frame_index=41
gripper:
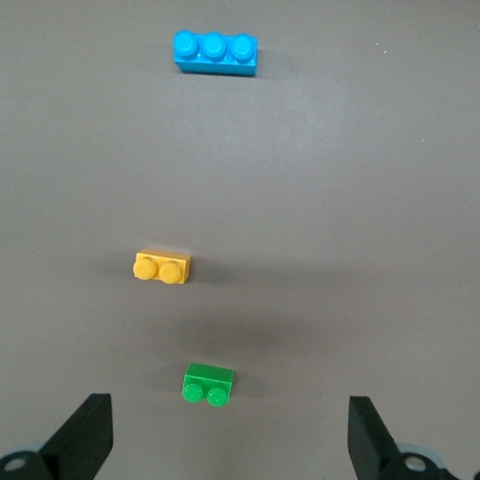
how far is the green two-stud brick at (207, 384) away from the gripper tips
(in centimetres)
38.2cm
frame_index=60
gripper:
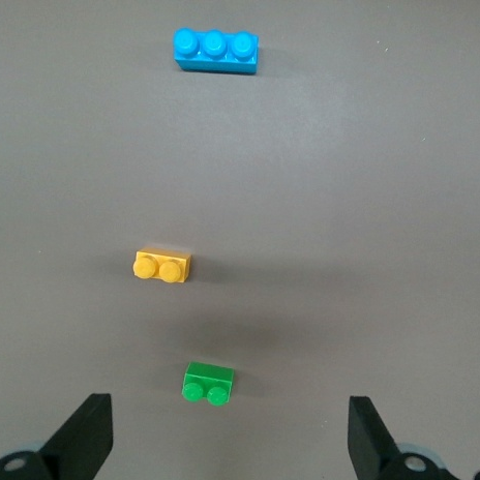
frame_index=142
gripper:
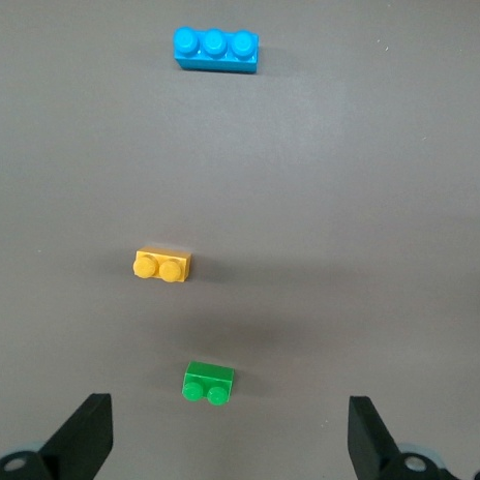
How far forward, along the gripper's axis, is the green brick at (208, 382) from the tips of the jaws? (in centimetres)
35.0cm
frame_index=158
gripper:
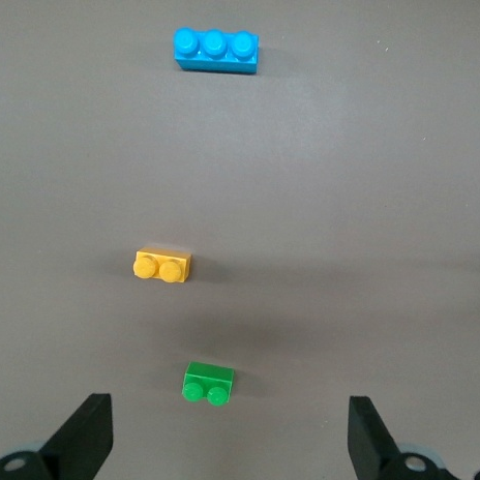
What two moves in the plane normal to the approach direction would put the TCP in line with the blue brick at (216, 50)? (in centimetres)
3.5cm to the left and 26.0cm up
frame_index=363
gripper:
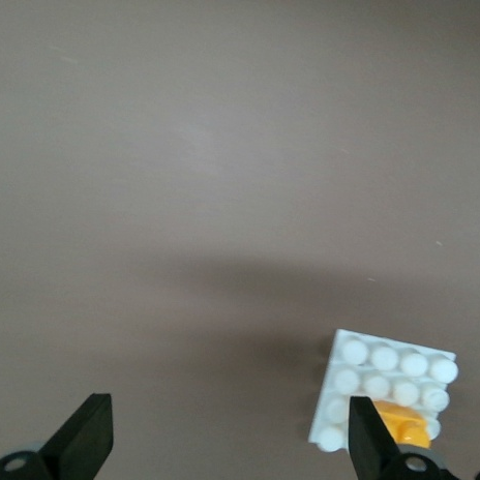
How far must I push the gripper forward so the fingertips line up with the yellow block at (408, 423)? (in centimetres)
20.8cm
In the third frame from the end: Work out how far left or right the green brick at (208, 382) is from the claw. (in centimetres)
5.5cm to the left
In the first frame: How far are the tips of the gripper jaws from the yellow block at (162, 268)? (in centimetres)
34.1cm
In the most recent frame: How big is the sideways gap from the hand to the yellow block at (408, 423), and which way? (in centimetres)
15.4cm to the right
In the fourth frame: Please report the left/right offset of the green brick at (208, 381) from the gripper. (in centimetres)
5.5cm to the left
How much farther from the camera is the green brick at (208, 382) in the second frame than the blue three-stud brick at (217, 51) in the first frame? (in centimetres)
8.5cm
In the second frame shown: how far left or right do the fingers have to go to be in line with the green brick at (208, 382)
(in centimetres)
5.5cm to the left
